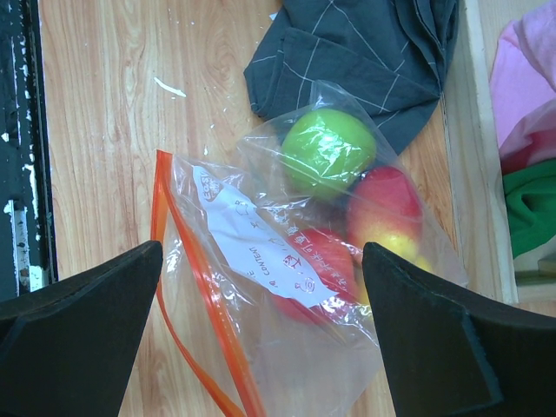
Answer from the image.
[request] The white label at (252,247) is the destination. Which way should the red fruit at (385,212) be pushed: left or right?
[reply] left
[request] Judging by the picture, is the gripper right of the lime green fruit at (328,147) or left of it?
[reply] left
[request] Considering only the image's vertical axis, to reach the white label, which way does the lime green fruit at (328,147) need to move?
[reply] down
